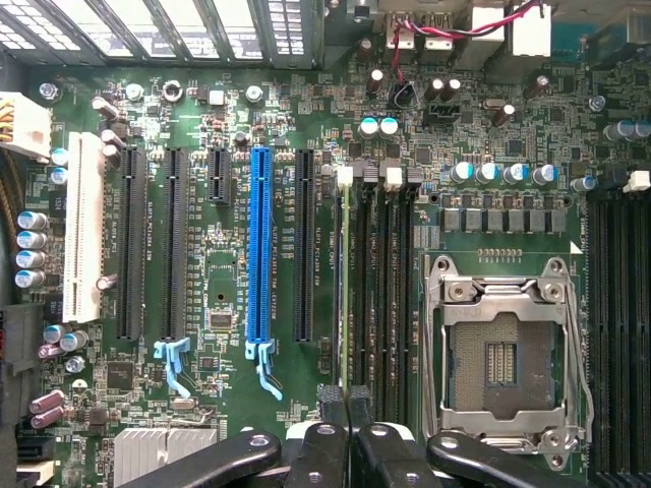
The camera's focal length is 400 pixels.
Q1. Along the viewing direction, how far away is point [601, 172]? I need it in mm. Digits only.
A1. 198

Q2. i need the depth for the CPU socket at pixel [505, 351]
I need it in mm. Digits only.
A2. 193

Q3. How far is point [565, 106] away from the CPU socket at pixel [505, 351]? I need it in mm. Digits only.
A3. 127

